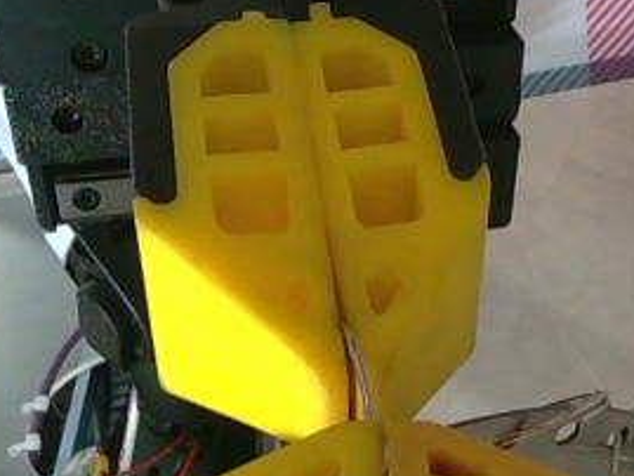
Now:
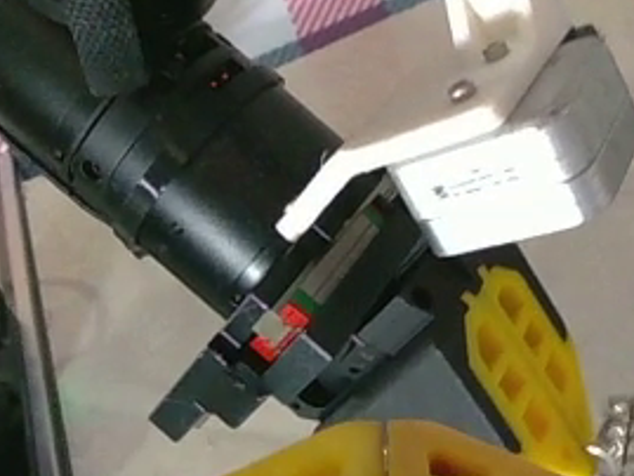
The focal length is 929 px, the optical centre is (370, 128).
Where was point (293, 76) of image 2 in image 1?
[570, 103]
